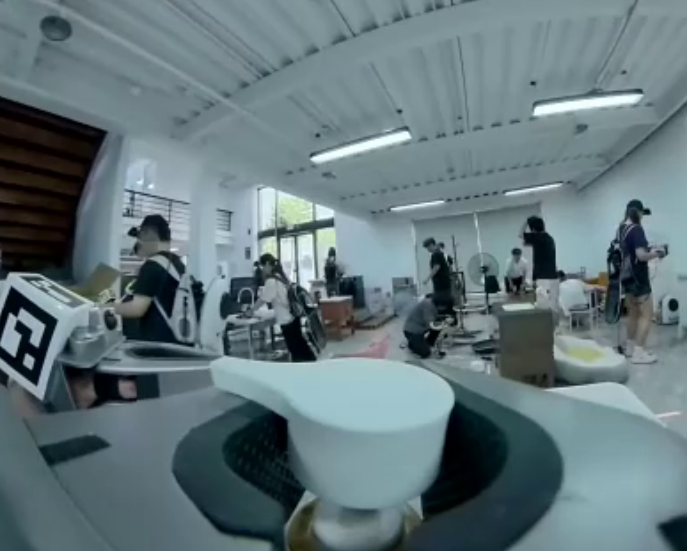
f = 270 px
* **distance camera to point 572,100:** 1.57 metres
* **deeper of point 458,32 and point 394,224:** Point 394,224
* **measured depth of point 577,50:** 1.26 metres
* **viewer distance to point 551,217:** 4.32 metres
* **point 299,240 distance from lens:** 5.56 metres
